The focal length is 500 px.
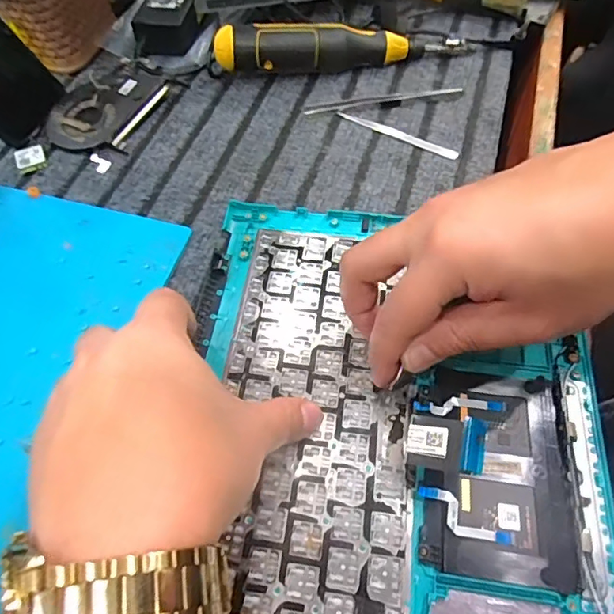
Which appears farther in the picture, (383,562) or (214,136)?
(214,136)

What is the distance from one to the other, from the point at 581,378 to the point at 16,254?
367 millimetres

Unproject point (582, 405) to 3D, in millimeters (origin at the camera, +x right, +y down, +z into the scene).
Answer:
(151, 54, 276)

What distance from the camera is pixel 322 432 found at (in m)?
0.27

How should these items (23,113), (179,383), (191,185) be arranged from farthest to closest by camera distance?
(23,113)
(191,185)
(179,383)

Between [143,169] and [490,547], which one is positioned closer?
[490,547]

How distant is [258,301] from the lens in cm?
31.7

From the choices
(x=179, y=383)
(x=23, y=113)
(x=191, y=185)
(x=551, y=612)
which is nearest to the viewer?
(x=179, y=383)

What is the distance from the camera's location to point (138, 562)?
141 millimetres

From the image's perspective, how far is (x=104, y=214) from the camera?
35.9 cm

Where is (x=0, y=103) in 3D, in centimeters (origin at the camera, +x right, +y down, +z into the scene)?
(-45.2, -30.0, 73.7)

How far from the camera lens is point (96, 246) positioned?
0.34 m

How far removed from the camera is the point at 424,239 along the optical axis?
0.23 m

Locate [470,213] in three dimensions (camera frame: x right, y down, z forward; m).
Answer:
(0.070, -0.040, 0.216)

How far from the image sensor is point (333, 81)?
0.44 m

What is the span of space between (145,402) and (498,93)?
39.3 cm

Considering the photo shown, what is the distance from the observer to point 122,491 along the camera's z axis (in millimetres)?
154

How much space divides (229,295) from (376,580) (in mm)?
180

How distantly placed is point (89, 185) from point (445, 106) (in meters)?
0.29

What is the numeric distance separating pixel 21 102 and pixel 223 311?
662 millimetres

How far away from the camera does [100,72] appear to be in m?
0.44

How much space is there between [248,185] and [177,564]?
0.932 ft

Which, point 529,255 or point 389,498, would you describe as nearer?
point 529,255
